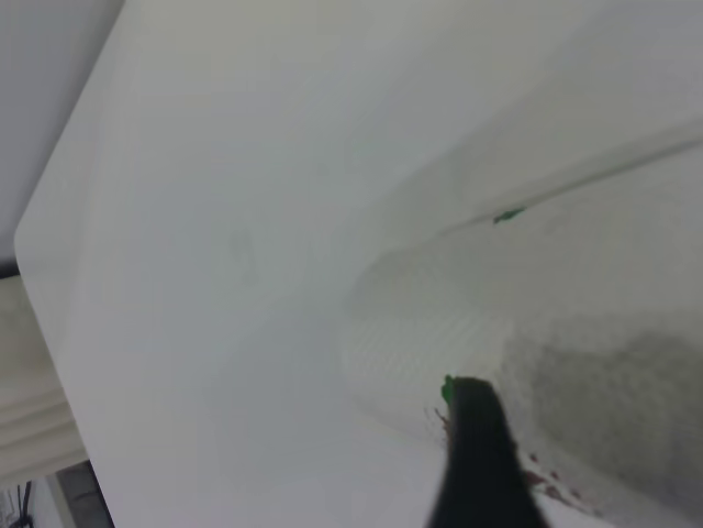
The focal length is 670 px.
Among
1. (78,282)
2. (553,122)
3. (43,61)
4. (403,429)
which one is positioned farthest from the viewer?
(78,282)

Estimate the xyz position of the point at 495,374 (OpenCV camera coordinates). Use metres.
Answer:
(0.040, 0.030, 0.198)

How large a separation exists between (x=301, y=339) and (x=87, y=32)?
0.714 feet

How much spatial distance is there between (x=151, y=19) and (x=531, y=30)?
0.740 feet

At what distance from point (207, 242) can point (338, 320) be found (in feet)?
0.339

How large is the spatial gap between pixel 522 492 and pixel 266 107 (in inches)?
9.72

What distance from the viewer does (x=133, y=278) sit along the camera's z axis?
0.438m

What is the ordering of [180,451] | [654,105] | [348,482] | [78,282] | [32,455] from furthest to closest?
[32,455] → [78,282] → [180,451] → [348,482] → [654,105]

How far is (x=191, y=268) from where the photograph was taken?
1.254 feet

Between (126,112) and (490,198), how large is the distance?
0.828 ft

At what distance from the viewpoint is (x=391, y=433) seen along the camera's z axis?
29.4 cm

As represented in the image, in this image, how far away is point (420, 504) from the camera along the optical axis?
0.292 meters

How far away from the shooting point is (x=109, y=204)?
436mm

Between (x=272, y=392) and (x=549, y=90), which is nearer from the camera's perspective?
(x=549, y=90)

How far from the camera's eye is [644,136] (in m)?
0.188

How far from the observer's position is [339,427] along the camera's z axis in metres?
0.320

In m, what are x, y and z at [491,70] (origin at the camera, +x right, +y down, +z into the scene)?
(0.043, -0.065, 0.218)

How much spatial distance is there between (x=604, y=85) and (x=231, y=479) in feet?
1.039

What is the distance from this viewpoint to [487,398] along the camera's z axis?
0.372 feet

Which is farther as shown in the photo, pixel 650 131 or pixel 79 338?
pixel 79 338

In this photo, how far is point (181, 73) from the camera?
344 mm

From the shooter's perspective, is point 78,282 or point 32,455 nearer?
point 78,282

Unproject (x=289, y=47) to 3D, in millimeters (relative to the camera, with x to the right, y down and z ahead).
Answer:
(-29, -94, 284)
